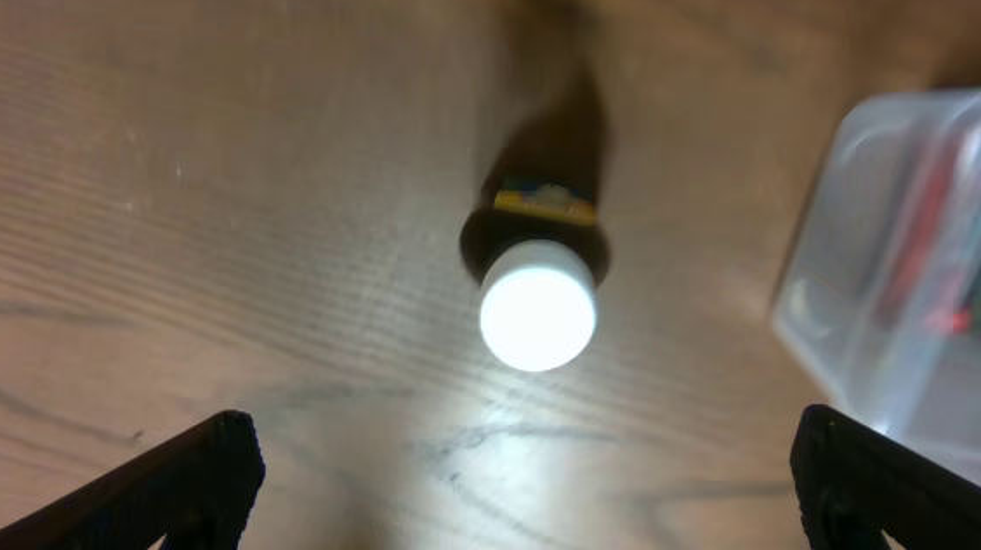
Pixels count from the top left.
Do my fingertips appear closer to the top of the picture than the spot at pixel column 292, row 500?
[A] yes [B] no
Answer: A
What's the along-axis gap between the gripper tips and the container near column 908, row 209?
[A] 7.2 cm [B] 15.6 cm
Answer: B
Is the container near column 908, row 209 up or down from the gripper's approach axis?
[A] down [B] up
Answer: A
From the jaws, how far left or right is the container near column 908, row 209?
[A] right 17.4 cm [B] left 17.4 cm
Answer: A
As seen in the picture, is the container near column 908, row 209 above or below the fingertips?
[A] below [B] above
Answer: B
